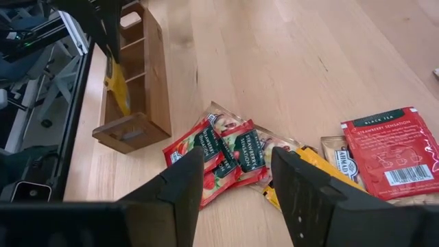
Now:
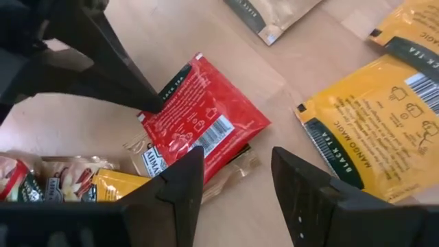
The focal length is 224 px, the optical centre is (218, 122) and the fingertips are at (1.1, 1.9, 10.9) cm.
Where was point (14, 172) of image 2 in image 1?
[236, 126]
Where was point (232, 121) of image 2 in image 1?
[432, 172]
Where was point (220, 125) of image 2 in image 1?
[421, 170]
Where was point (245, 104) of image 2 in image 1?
out of view
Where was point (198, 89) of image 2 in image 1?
[408, 135]
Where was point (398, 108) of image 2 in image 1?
out of view
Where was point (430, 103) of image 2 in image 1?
out of view
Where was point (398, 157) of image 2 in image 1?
out of view
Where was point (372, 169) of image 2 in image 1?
out of view
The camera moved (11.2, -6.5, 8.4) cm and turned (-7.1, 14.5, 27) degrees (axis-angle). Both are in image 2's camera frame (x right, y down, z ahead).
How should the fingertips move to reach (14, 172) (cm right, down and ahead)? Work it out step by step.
In image 1: (236, 126)
Lens distortion: small
Without the rotation = (236, 126) rotated by (7.1, -14.5, -27) degrees = (174, 103)
Disparity in x = 174 − 14 = 160 px
Pixels from centre = 174 − 218 = -44 px
Depth = (focal length × move right − pixels from centre × move ahead) / disparity = (224 × 11.2 − (-44) × 8.4) / 160 = (2508.8 − (-369.6)) / 160 = 2878.4 / 160 = 18.0 cm
Right of the camera ≈ -16.6 cm
Down from the camera ≈ 4.1 cm
From the fingertips = (right, down, depth) − fingertips = (-16.6, 4.1, 18.0) − (1.1, 1.9, 10.9) = (-17.7, 2.2, 7.1) cm
Would closing now pinch that exact spot? no
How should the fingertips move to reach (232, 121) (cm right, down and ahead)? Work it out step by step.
In image 1: (432, 172)
Lens distortion: small
Without the rotation = (432, 172) rotated by (7.1, -14.5, -27) degrees = (339, 65)
Disparity in x = 339 − 232 = 107 px
Pixels from centre = 339 − 218 = 121 px
Depth = (focal length × move right − pixels from centre × move ahead) / disparity = (224 × 11.2 − 121 × 8.4) / 107 = (2508.8 − 1016.4) / 107 = 1492.4 / 107 = 13.9 cm
Right of the camera = (x − centre x) × depth / focal length = (232 − 218) × 13.9 / 224 = 0.9 cm
Down from the camera = (y − centre y) × depth / focal length = (121 − 122) × 13.9 / 224 = -0.1 cm
From the fingertips = (right, down, depth) − fingertips = (0.9, -0.1, 13.9) − (1.1, 1.9, 10.9) = (-0.2, -2.0, 3.0) cm
Would closing now pinch that exact spot? no
